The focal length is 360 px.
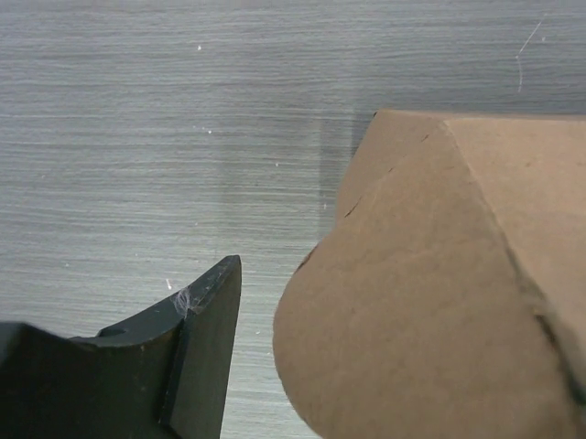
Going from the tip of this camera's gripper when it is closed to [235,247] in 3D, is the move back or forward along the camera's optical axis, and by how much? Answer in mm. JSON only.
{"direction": "forward", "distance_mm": 175}

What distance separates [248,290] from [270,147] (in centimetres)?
13.0

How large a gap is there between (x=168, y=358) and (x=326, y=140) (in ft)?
0.874

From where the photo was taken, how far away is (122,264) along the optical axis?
0.334 m

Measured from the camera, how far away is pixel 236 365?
33.6 centimetres

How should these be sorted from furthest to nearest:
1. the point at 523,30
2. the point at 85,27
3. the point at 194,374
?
the point at 85,27 → the point at 523,30 → the point at 194,374

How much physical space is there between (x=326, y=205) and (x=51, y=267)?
10.52 inches

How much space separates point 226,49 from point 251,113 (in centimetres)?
5.8

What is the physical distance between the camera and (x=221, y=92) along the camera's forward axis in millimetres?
311

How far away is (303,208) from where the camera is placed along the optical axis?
1.040 ft

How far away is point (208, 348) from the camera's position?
0.314 ft

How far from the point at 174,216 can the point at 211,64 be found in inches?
5.41

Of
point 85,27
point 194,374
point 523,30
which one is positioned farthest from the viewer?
point 85,27

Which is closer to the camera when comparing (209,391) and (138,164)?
(209,391)

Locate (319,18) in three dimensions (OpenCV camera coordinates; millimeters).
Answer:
(21, -170, 299)

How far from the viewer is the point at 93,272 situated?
13.25 inches

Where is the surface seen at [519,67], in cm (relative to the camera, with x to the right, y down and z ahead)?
(18.6, -12.7, 29.3)

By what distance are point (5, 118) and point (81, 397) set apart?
0.386m

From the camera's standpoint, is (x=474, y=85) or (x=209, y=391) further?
(x=474, y=85)

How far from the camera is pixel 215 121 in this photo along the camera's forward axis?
0.314m

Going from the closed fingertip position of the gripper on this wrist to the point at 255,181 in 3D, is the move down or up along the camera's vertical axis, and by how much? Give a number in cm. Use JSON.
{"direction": "up", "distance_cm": 5.2}

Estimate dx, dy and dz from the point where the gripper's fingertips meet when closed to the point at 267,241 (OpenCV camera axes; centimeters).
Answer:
(-2.1, 0.2, 17.3)

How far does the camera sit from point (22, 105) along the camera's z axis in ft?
1.064

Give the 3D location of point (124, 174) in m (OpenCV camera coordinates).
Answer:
(-0.153, -0.043, 0.325)

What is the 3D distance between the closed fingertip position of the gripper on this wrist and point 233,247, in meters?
0.183

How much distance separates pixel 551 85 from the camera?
0.292 metres

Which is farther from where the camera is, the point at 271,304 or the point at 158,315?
the point at 271,304
